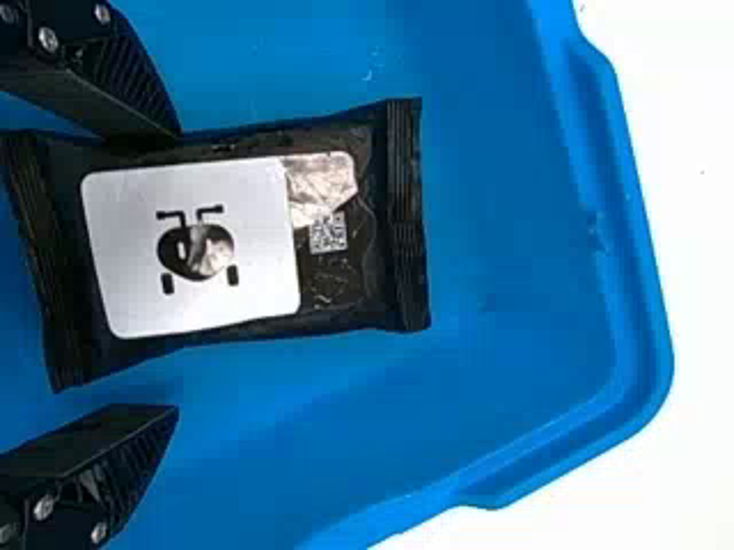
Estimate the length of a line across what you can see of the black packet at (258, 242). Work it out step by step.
Physical span ~ 14.0 cm
Endpoints: (30, 261), (424, 229)
Span in pixels = sqrt((424 - 30)**2 + (261 - 229)**2) = 395 px
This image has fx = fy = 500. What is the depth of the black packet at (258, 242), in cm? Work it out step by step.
Distance from the camera = focal length * physical span / span in pixels = 500 * 14.0 / 395 = 17.7 cm
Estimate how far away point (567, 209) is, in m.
0.16
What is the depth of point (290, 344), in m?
0.21
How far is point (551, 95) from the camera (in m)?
0.14
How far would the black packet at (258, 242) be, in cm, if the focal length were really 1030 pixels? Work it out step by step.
Distance from the camera = focal length * physical span / span in pixels = 1030 * 14.0 / 395 = 36.5 cm
